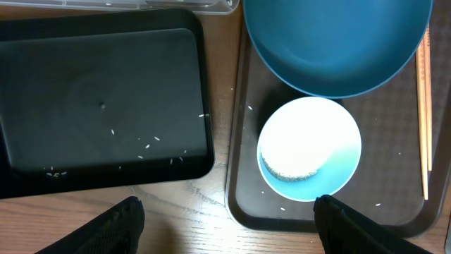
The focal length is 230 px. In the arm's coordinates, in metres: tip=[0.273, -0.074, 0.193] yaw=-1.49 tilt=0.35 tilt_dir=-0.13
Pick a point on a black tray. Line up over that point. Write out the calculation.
Black tray: at (103, 71)
Going straight down, the gripper lands at: (214, 137)
Offset right in the image ≈ -0.135 m
Offset up in the image ≈ 0.080 m
Image right, in the arm's axes = (cos(yaw), sin(yaw)) = (cos(-1.49), sin(-1.49)) = (0.081, -0.997)
Image up, in the arm's axes = (-sin(yaw), cos(yaw)) = (0.997, 0.081)
Move = offset right × image right + offset up × image up = -0.135 × (0.081, -0.997) + 0.080 × (0.997, 0.081) = (0.069, 0.141) m
Goal = tip + move = (0.273, -0.074) + (0.069, 0.141) = (0.342, 0.067) m
Distance to move = √(0.069² + 0.141²) = 0.157 m
Already lined up (within 0.02 m)? 0.157 ≥ 0.02, so no
